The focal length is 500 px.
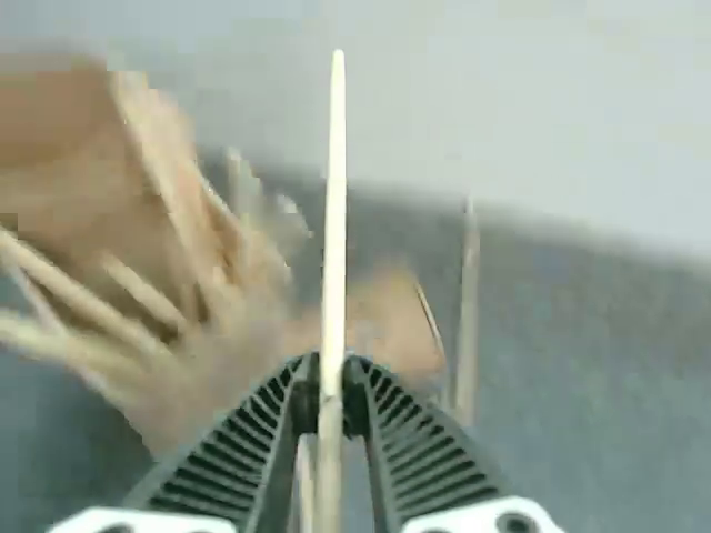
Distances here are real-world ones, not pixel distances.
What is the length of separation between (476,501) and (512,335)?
285mm

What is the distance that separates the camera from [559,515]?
0.933 feet

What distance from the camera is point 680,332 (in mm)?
362

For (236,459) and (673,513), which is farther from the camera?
(673,513)

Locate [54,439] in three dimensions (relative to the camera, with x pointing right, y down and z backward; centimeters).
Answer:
(-18.3, 10.1, -29.3)

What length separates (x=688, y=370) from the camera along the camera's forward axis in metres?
0.34

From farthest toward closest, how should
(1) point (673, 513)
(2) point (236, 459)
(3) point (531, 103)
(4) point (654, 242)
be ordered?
(4) point (654, 242) > (3) point (531, 103) > (1) point (673, 513) > (2) point (236, 459)

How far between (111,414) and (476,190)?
31.5cm

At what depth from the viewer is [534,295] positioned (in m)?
0.37

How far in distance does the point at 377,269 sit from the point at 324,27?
172 mm

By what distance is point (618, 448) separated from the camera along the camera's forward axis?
310 millimetres

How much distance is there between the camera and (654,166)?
371 mm

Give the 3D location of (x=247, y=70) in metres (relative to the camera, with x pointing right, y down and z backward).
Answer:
(-0.091, -0.147, -0.376)

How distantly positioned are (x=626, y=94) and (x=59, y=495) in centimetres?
42.0

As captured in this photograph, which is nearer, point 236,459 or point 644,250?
point 236,459

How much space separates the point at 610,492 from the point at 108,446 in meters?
0.29

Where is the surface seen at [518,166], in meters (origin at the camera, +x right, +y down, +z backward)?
(0.118, -0.080, -0.397)

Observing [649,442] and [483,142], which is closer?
[649,442]

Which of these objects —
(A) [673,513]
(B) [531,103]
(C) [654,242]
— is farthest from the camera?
(C) [654,242]

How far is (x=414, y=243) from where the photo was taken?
398 mm

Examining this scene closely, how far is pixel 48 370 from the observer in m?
0.32

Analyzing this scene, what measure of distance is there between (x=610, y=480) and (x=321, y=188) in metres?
0.30

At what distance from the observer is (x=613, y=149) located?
36.7cm
